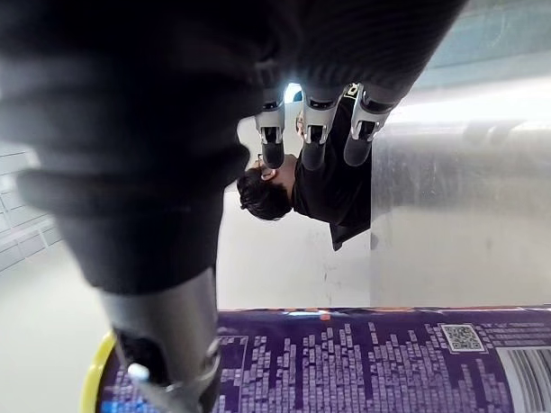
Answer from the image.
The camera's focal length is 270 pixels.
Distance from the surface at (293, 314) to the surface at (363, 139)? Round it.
Approx. 13 centimetres.
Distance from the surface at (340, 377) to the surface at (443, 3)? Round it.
Approx. 10 centimetres.
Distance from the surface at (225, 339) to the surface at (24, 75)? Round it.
Approx. 9 centimetres.
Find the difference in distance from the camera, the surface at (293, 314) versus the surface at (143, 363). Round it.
Approx. 4 centimetres.
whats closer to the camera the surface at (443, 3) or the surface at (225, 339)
The surface at (443, 3).
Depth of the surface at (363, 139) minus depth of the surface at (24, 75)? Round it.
Approx. 14 centimetres.
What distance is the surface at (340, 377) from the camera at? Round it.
Approx. 9 centimetres.
